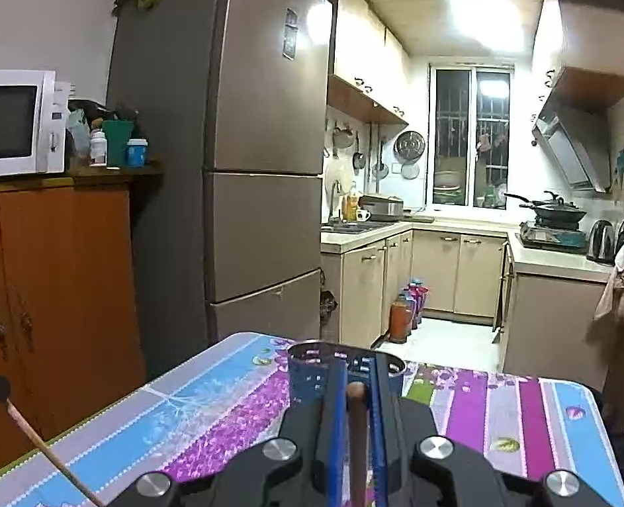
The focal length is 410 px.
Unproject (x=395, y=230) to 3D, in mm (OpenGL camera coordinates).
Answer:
(581, 167, -2803)

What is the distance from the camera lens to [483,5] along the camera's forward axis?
2137 mm

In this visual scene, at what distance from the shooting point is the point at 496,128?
3.350 meters

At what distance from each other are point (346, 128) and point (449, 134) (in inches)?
42.21

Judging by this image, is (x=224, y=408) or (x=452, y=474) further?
(x=224, y=408)

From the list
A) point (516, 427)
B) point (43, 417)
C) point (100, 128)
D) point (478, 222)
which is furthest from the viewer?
point (478, 222)

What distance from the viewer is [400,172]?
3628mm

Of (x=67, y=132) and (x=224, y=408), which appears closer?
(x=224, y=408)

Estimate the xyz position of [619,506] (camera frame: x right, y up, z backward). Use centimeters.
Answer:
(36.8, -31.1, -31.6)

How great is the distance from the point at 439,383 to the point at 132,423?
0.539 meters

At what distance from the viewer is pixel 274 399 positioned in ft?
2.129

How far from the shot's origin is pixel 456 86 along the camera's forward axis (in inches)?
134.17

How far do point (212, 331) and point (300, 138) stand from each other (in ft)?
2.259

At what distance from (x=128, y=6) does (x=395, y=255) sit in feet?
7.466

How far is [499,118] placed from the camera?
3314mm

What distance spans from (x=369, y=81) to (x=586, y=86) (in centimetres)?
136.9

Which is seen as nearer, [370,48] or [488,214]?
[370,48]

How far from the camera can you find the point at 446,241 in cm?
313.8

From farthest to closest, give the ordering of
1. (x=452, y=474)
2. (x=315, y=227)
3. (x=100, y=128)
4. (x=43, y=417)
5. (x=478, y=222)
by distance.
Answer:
(x=478, y=222)
(x=315, y=227)
(x=100, y=128)
(x=43, y=417)
(x=452, y=474)

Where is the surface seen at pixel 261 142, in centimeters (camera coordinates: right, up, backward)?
(-15.2, 32.6, -116.3)

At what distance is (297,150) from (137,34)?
0.723 meters

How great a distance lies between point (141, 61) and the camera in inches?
45.79

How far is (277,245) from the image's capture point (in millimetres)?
1294
